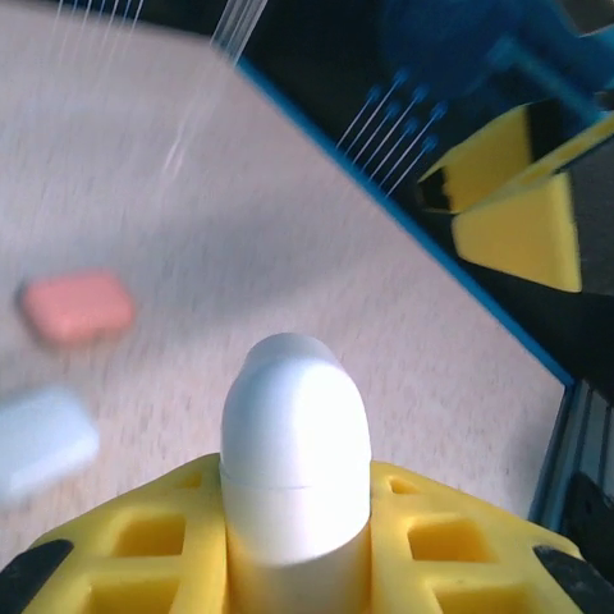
Grasp planning: width of the pink case in inches? Tell me briefly. Something like 2.3 inches.
From the camera, how far is the pink case in inches? Answer in a sentence. I'd estimate 10.9 inches.
